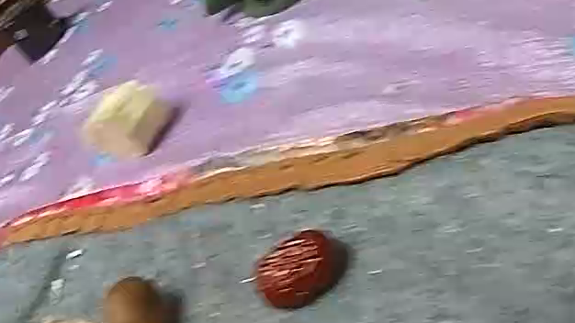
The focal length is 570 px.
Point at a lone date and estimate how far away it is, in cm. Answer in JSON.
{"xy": [299, 269], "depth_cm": 17.0}
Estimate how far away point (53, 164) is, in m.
0.336
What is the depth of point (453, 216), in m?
0.171
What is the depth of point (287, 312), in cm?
17.8
